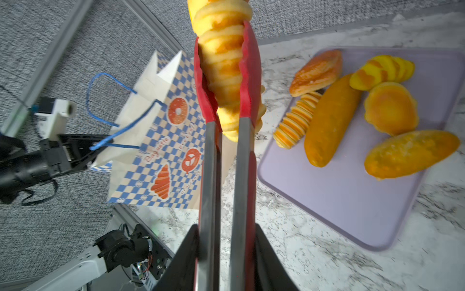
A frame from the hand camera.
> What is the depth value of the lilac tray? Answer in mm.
303 mm.
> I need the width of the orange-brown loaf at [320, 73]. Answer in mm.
75 mm.
